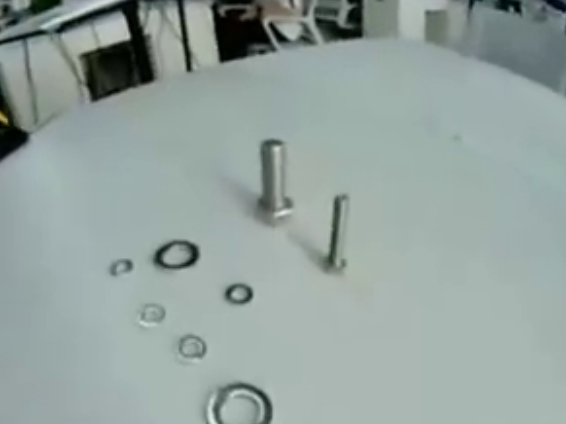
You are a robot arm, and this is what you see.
**whats closer to the camera pixel <123, 354> or pixel <300, 179>**
Pixel <123, 354>, it seems.

**what depth is pixel <378, 259> at**
Looks like 29.6 cm.

**How far back is pixel <364, 22> relative to pixel <493, 321>, as seen by the camera?**
295.9 cm more distance.

